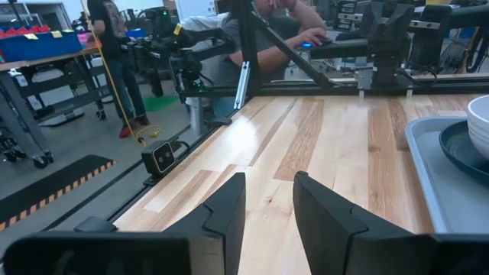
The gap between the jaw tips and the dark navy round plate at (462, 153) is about 36 cm.
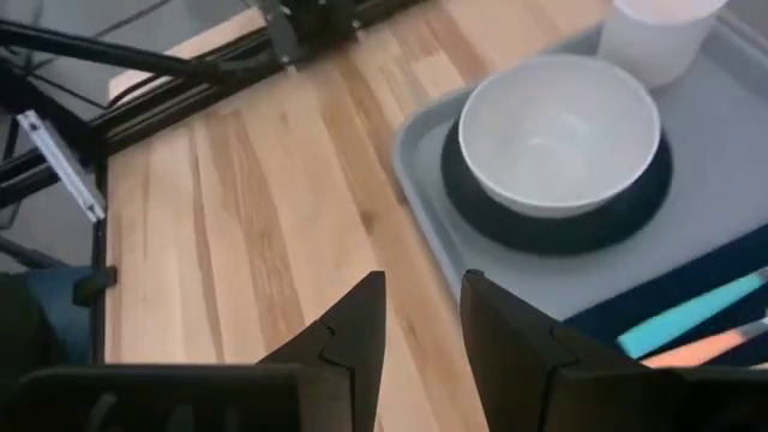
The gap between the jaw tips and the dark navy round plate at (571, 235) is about 25 cm.
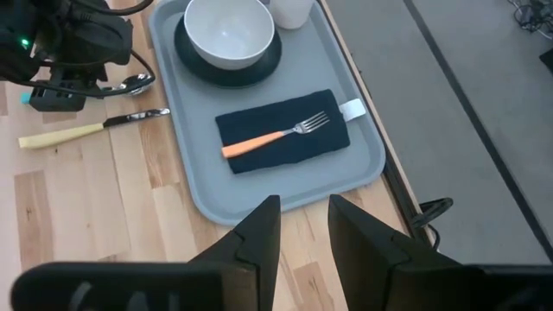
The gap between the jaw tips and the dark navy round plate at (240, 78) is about 42 cm.
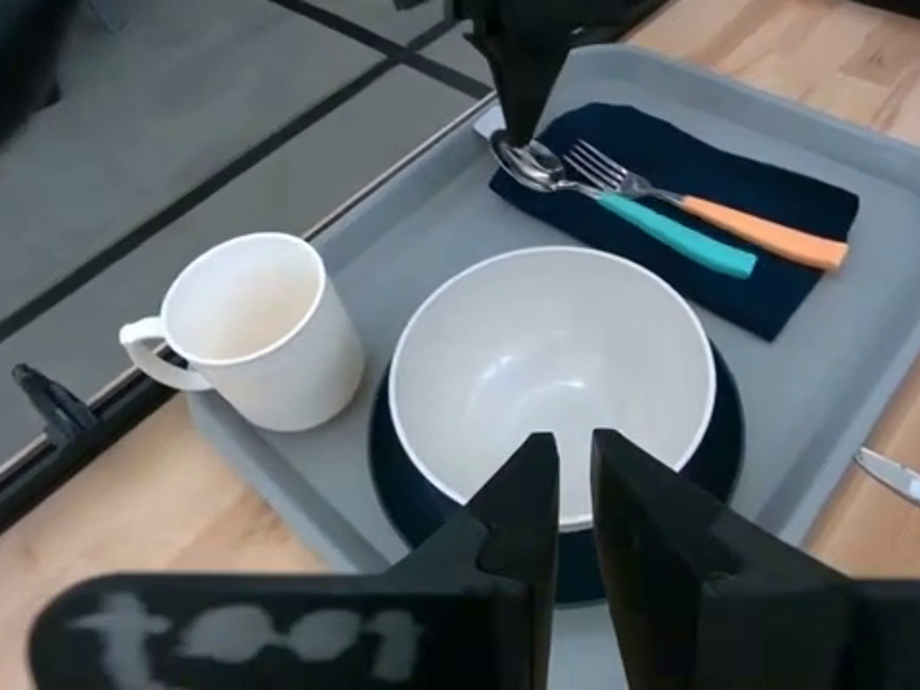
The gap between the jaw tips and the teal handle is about 32 cm.
